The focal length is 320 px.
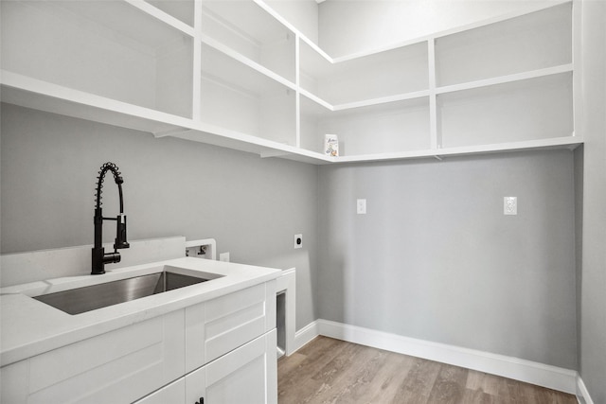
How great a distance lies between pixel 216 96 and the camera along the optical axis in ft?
6.33

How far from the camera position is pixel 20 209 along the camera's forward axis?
1137mm

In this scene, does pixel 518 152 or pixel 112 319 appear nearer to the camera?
pixel 112 319

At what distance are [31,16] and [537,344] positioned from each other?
10.2ft

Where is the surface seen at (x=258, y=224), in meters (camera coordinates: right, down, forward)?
(-0.30, 0.16, 2.20)

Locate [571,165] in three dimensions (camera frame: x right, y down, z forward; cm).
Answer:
(165, -23, 196)

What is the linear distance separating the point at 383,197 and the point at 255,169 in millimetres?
1078

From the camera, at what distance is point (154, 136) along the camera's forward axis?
157 centimetres

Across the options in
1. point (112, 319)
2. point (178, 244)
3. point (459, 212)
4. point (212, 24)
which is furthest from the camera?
point (459, 212)

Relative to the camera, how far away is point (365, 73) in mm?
2684

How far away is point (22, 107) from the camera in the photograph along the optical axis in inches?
44.8

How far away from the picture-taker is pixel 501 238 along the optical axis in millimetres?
2160

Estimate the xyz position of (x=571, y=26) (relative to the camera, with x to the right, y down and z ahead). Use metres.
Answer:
(1.68, -1.10, 2.00)

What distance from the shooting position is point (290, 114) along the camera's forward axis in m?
2.09

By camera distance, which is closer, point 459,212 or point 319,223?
point 459,212

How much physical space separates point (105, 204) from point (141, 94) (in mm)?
544

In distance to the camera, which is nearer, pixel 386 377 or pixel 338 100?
pixel 386 377

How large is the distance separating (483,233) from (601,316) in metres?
0.83

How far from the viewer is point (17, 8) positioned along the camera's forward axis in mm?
1146

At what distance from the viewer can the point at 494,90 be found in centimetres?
215

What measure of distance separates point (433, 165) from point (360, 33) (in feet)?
4.36

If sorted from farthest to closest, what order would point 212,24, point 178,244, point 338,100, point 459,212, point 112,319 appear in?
point 338,100
point 459,212
point 212,24
point 178,244
point 112,319

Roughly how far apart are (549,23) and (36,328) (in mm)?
2906
